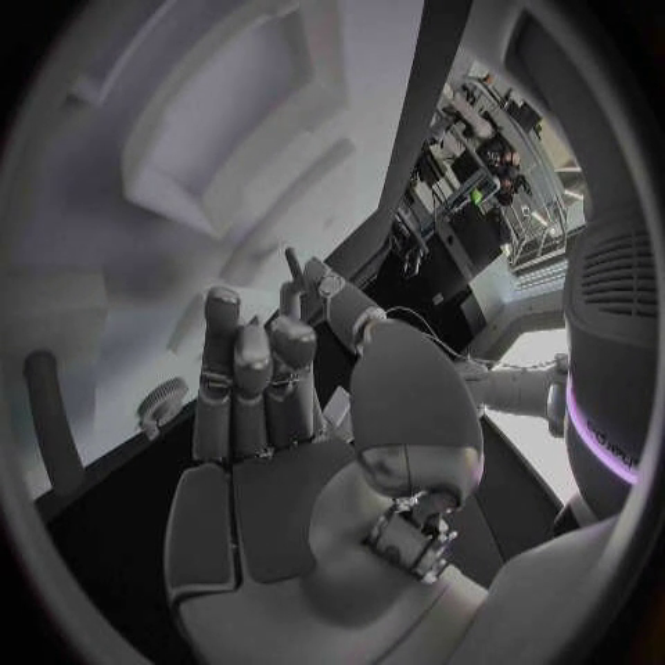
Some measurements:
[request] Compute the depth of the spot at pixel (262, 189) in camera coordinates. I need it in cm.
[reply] Estimated at 8.3 centimeters.
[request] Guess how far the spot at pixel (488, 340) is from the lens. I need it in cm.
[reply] Estimated at 219.7 centimeters.
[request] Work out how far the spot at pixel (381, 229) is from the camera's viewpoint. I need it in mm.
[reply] Close to 382 millimeters.
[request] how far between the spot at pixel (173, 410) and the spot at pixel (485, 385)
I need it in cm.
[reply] Looks like 56.6 centimeters.
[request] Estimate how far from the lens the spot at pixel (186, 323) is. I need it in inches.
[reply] That's 4.3 inches.
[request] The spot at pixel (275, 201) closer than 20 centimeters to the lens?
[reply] Yes.
